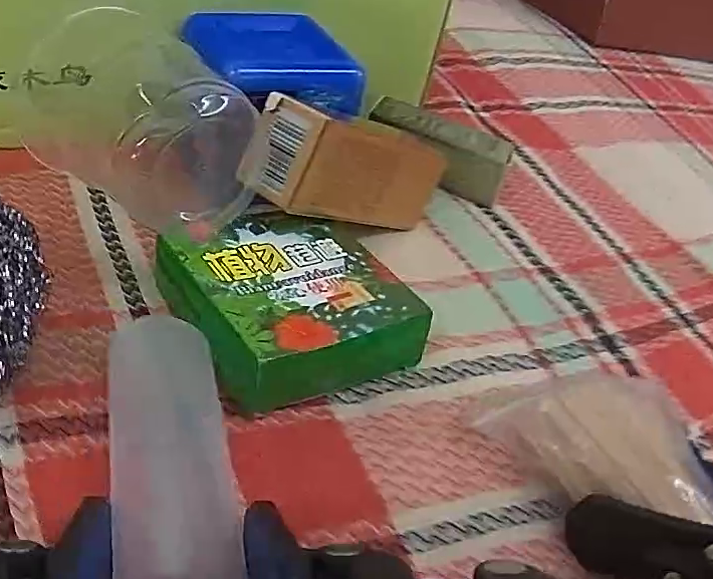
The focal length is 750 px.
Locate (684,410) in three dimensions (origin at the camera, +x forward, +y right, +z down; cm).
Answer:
(23.9, 11.5, 3.9)

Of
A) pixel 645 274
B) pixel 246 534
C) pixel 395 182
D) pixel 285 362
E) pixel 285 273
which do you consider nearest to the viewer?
pixel 246 534

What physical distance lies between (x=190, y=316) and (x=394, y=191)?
95 mm

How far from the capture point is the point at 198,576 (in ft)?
0.404

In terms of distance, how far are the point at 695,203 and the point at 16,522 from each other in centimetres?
35.5

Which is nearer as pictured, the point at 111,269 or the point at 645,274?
the point at 111,269

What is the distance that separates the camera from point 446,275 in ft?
0.869

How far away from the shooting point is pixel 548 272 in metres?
0.283

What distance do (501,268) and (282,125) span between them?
0.334 ft

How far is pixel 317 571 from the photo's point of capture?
10.5cm

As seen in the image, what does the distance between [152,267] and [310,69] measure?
8.7 centimetres

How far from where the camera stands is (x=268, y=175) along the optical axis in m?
0.226

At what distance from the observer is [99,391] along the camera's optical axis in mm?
187

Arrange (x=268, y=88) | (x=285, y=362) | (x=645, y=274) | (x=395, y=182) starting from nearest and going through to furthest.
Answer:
(x=285, y=362) < (x=268, y=88) < (x=395, y=182) < (x=645, y=274)

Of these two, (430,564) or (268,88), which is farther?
(268,88)

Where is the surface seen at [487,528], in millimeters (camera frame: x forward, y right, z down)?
(183, 35, 60)

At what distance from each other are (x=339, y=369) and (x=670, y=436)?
98 millimetres

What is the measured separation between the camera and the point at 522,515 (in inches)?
7.44

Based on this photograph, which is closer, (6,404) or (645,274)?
(6,404)

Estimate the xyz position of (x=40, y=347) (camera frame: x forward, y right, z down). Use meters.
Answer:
(0.193, -0.087, 0.016)

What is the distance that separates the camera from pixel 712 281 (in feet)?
1.024

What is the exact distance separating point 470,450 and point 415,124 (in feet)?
0.497

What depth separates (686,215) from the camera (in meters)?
0.357
